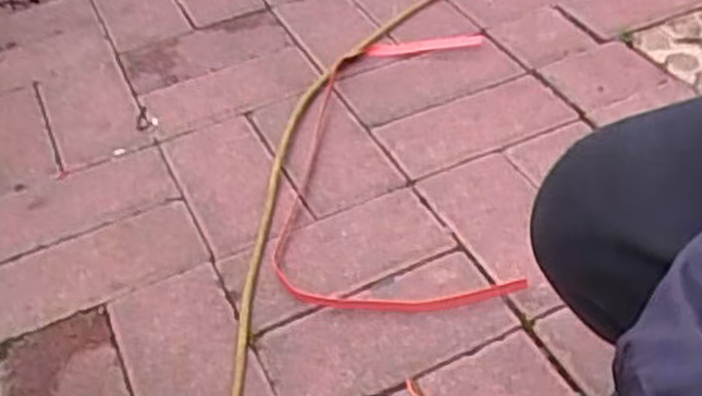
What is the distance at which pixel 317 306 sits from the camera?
2.309 feet

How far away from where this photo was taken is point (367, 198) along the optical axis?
0.801m

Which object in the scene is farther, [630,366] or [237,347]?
[237,347]

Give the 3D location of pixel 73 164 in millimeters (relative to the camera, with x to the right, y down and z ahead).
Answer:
(-280, -34, 873)

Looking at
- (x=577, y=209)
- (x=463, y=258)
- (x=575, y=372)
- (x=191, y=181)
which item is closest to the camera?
(x=577, y=209)

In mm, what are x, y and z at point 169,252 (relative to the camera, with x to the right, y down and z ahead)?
(-161, 49, 766)

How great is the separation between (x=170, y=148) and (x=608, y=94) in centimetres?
45.8

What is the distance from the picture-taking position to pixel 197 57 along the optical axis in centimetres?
99.6

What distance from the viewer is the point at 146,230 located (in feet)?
2.603

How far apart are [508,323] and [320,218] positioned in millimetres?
206

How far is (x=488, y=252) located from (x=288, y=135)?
245 millimetres

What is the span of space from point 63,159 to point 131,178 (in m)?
0.086

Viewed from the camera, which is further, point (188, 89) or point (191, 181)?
point (188, 89)

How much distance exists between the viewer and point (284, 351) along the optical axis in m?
0.677

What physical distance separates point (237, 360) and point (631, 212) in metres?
0.363

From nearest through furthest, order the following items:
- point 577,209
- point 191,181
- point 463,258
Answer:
point 577,209 < point 463,258 < point 191,181

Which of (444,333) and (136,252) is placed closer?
(444,333)

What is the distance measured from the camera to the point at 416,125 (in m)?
0.873

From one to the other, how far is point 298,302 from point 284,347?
0.145ft

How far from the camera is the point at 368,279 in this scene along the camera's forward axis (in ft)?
2.372

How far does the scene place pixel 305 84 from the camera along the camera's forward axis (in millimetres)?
950

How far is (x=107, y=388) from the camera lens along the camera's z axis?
669mm

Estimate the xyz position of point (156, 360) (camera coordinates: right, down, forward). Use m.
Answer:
(-0.154, 0.129, 0.684)
